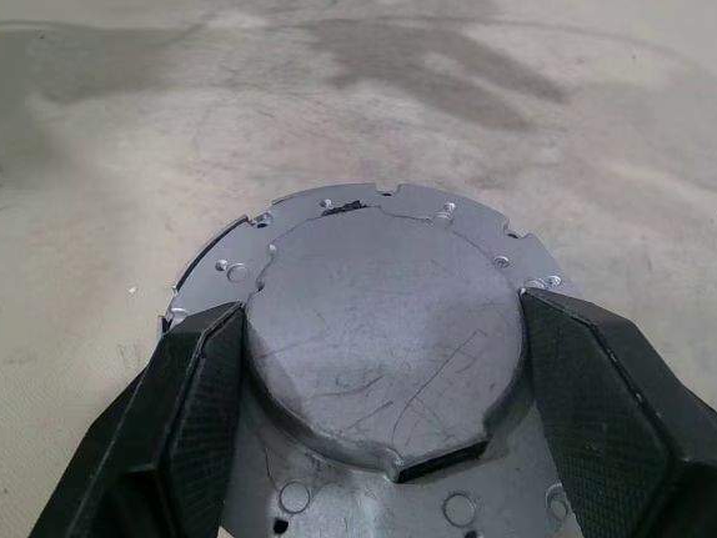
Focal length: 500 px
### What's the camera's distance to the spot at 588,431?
Seen from the camera, the spot at 588,431 lies at a depth of 0.074 m.

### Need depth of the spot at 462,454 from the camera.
The distance from the camera to the spot at 462,454 is 0.083 m.

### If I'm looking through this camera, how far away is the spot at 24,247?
The z-distance from the camera to the spot at 24,247 is 0.154 m.

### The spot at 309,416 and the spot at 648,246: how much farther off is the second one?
With the spot at 309,416 set to zero depth, the spot at 648,246 sits at 0.083 m.

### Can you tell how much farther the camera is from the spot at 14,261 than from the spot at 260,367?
The depth offset of the spot at 14,261 relative to the spot at 260,367 is 0.060 m.

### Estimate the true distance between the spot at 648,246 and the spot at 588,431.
The 3D distance between the spot at 648,246 and the spot at 588,431 comes to 0.117 m.

